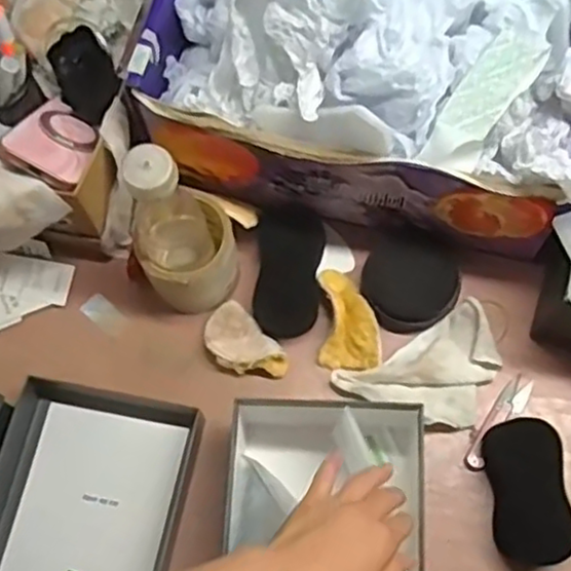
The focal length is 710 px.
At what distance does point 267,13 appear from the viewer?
59.8 centimetres

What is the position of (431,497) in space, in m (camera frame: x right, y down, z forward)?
(0.135, 0.195, 0.623)

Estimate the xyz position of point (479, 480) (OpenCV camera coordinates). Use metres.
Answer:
(0.179, 0.180, 0.626)

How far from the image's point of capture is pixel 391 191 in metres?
0.648

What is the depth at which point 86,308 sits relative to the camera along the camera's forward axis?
0.706m

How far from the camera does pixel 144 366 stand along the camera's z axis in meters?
0.676

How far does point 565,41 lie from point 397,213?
0.211 metres

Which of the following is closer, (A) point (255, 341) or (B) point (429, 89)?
(B) point (429, 89)

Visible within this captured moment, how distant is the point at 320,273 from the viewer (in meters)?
0.693

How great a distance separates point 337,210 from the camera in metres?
0.701

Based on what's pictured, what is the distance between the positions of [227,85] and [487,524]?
0.450m

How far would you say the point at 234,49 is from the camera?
2.023ft

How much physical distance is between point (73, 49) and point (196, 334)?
1.021 ft

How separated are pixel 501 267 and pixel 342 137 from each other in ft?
0.683

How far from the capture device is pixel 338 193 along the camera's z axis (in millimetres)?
670

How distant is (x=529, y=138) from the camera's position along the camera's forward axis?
1.973 ft

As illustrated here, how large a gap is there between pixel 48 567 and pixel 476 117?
535 mm

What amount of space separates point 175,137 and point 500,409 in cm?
39.9

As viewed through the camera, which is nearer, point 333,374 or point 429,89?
point 429,89

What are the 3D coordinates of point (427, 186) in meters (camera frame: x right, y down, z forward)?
(0.123, -0.081, 0.615)
